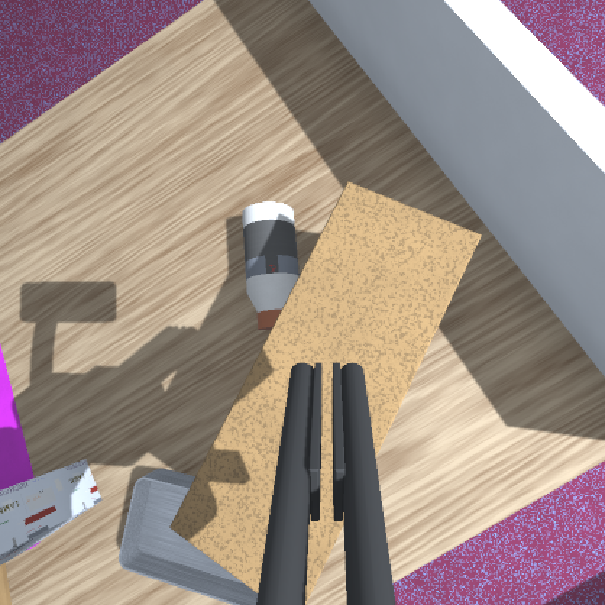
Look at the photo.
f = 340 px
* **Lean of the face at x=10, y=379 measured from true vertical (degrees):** 89
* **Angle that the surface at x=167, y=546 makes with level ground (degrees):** 0
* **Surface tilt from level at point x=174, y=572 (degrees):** 90
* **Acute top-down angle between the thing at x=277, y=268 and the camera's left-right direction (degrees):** 85
